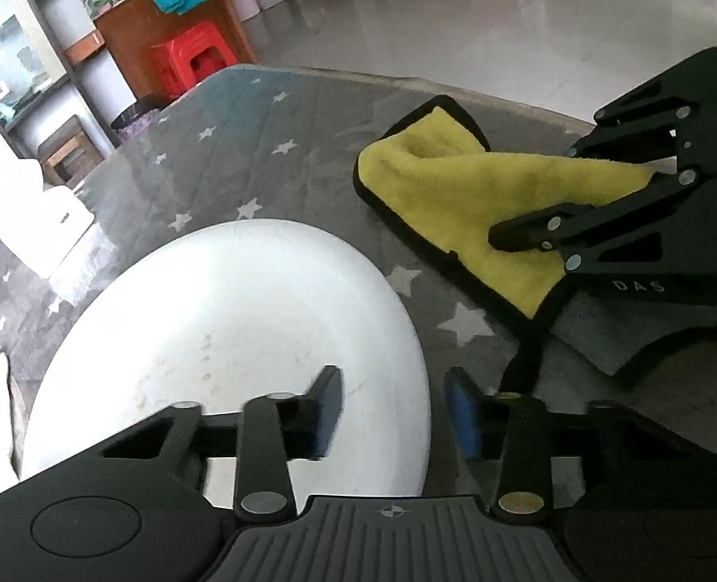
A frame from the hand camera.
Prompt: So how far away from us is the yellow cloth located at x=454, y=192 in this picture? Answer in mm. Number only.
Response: 205

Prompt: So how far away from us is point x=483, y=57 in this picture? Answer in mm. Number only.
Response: 1810

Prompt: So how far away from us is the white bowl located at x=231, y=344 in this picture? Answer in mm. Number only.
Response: 224

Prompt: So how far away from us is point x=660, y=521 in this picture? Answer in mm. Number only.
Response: 45

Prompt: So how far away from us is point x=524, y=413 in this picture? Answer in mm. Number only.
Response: 94

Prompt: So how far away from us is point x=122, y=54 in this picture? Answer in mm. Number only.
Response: 1745

